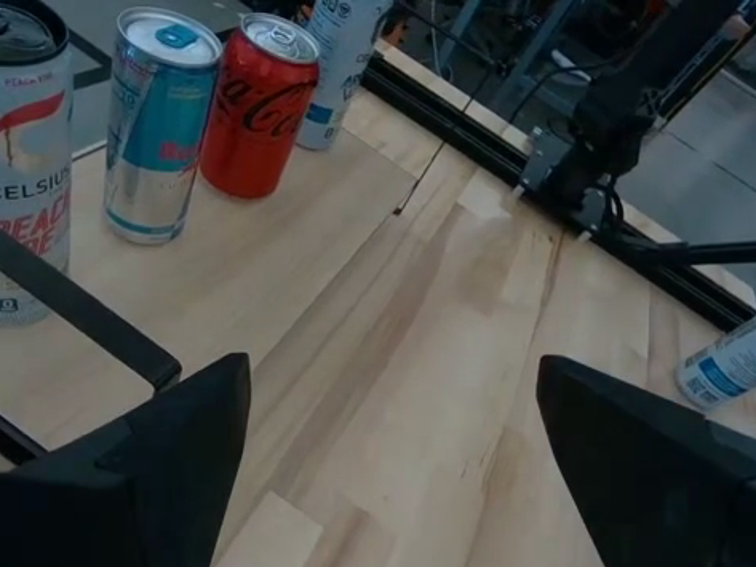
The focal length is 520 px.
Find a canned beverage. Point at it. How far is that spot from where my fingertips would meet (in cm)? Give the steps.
Where the fingertips would meet: pixel (406, 383), depth: about 11.0 cm
Canned beverage: pixel (168, 48), depth: about 25.8 cm
Ahead = object depth - fingertip depth = 25.8 - 11.0 = 14.8 cm
Right of the fingertips: about -10.6 cm
Down from the fingertips: about -14.2 cm
Total distance = sqrt(ahead^2 + right^2 + down^2) = sqrt(14.8^2 + (-10.6)^2 + (-14.2)^2) = 23.1 cm
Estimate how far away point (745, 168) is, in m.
4.100
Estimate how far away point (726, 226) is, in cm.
316.9
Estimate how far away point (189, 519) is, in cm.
7.6
